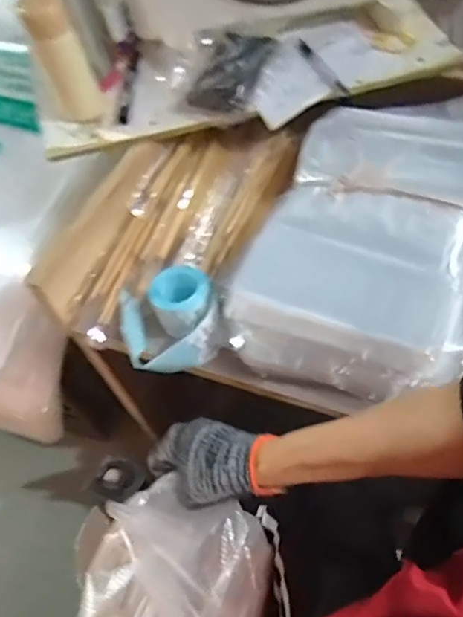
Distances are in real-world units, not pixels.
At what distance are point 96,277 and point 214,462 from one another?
326 mm

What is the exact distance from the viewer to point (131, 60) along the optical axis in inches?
31.20

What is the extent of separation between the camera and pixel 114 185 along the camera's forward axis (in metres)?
0.676

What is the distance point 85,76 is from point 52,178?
0.607 feet

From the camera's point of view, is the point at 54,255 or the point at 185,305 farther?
the point at 54,255

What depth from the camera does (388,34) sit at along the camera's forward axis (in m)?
0.776

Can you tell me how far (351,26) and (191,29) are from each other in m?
0.222

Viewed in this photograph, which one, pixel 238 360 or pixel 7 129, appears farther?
pixel 7 129

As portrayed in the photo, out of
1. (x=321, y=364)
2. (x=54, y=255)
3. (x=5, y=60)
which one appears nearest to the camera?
(x=321, y=364)

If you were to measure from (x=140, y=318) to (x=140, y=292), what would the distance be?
66 mm

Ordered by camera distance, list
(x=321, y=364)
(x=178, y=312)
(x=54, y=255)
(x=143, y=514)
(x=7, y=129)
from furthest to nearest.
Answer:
(x=7, y=129) → (x=54, y=255) → (x=178, y=312) → (x=321, y=364) → (x=143, y=514)

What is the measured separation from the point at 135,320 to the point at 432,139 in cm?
39.8

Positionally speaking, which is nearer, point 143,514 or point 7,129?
point 143,514

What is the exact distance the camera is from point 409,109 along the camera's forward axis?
0.694 metres

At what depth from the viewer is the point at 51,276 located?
0.671 m

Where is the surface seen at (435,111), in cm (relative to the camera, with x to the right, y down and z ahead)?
(26.2, -24.1, 67.8)

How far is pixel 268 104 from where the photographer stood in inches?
27.90

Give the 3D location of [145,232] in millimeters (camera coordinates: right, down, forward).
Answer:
(-91, -80, 674)

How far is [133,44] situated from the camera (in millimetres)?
797

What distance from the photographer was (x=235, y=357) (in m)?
0.560

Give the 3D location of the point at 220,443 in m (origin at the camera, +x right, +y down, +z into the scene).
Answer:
(-0.007, 0.111, 0.422)

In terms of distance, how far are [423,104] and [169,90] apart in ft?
1.067

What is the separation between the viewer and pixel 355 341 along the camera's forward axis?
50.1 centimetres
